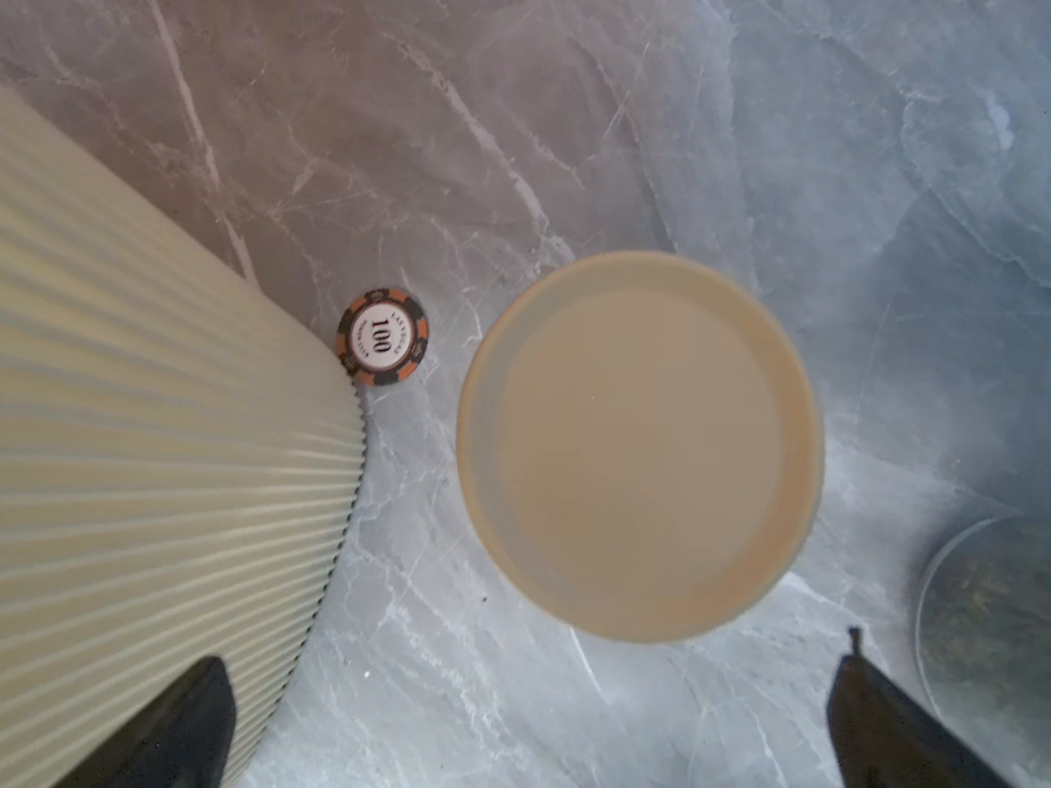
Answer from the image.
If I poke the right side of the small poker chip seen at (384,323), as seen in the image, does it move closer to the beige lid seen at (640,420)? no
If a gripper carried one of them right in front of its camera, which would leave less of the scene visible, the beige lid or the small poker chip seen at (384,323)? the beige lid
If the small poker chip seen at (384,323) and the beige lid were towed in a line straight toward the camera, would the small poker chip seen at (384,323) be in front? no
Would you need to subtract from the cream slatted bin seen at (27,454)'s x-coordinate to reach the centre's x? no
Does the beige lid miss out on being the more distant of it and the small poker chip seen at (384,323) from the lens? yes
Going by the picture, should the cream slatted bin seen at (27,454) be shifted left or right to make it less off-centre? right
